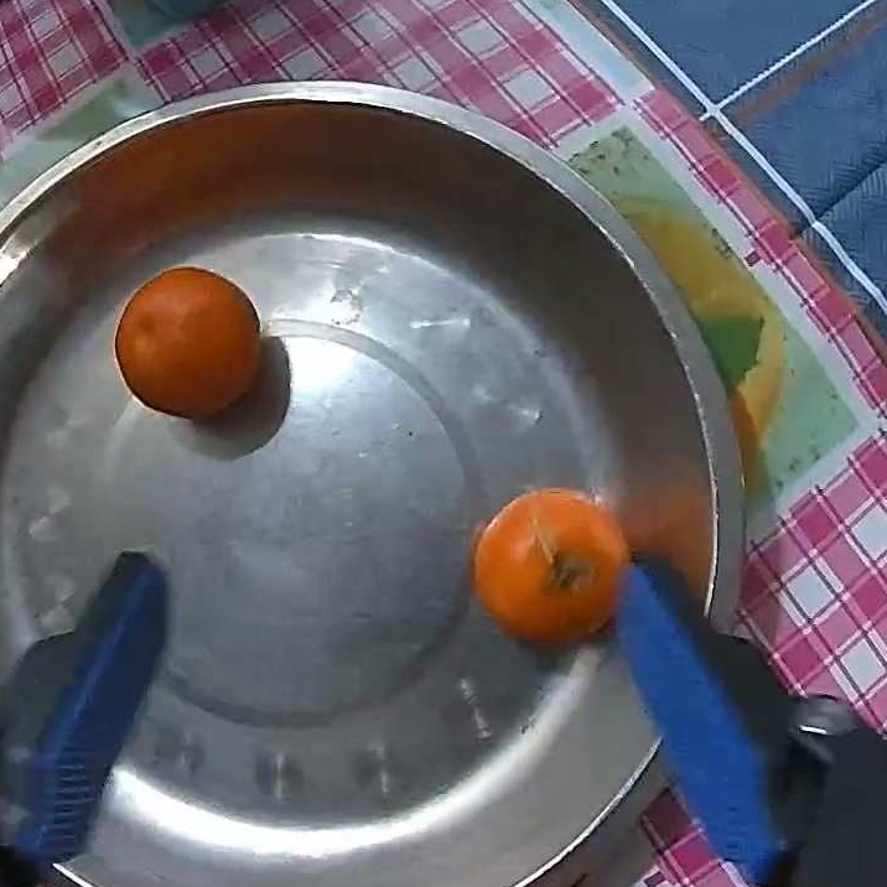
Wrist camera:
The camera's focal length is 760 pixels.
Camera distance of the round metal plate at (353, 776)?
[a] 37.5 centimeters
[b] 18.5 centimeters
b
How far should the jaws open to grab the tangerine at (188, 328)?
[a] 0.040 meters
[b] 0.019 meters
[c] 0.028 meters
a
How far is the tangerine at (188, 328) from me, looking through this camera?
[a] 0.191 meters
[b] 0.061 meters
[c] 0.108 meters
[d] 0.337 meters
a
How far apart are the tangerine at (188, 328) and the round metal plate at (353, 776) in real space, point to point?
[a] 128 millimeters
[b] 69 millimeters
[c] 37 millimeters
a
